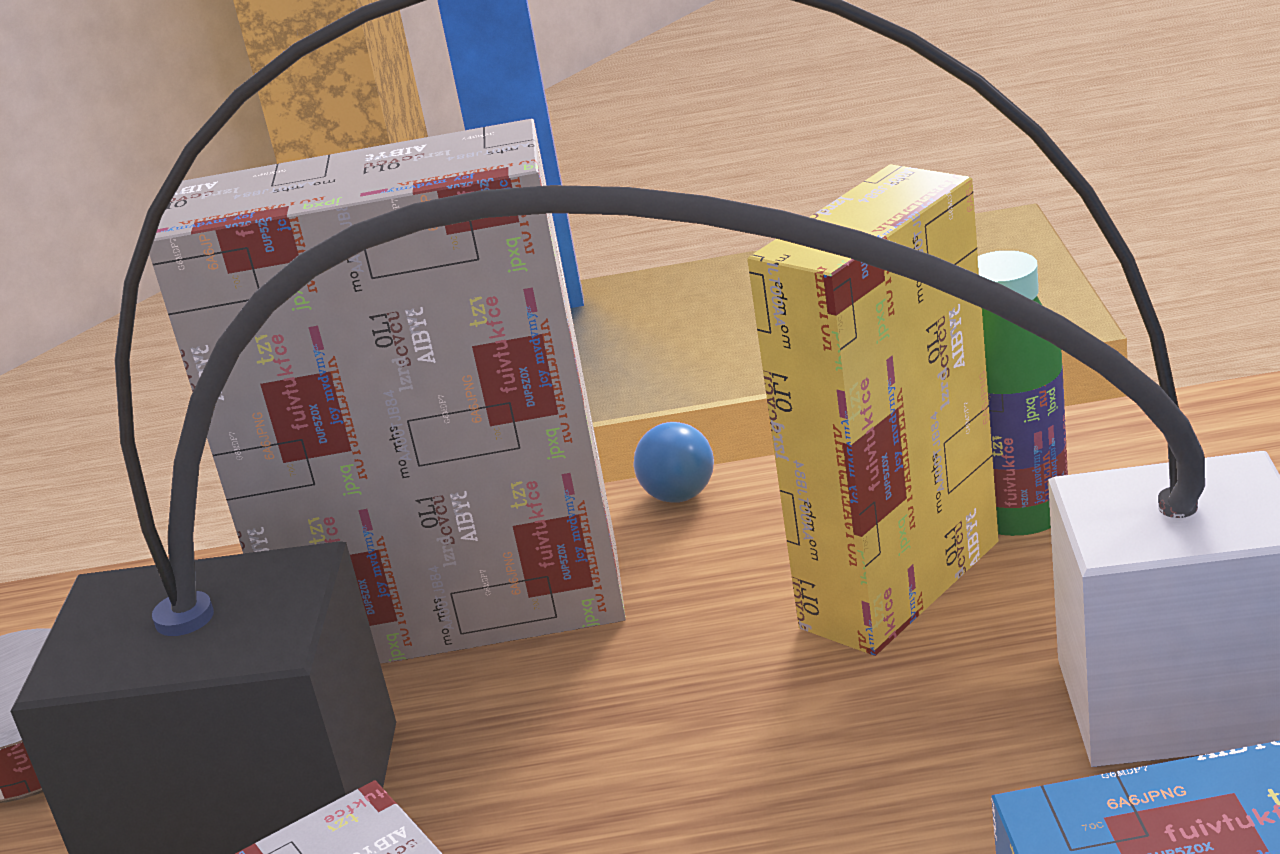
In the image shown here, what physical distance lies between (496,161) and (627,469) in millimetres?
1372

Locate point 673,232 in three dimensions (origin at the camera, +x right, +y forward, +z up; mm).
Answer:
(59, 3210, 340)

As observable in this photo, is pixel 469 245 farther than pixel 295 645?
Yes

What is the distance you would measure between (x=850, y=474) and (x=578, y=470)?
4.81 inches

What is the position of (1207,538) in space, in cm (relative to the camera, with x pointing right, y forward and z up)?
(20.2, 65.2, -4.0)

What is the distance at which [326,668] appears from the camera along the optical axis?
683 millimetres

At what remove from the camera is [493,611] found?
81.2 centimetres

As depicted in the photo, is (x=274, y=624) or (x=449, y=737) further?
(x=449, y=737)

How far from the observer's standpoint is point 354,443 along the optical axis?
30.18 inches

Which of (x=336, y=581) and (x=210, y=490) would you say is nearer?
(x=336, y=581)

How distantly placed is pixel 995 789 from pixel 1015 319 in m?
0.198

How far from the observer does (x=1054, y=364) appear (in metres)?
0.797

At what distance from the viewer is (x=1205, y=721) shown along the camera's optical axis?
2.224 feet

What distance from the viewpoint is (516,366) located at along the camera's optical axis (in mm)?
756

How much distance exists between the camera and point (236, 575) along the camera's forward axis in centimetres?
72.3

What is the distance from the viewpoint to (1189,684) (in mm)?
670

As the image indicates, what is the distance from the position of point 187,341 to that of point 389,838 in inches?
9.45

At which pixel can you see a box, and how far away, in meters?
(877, 411), 0.729 meters
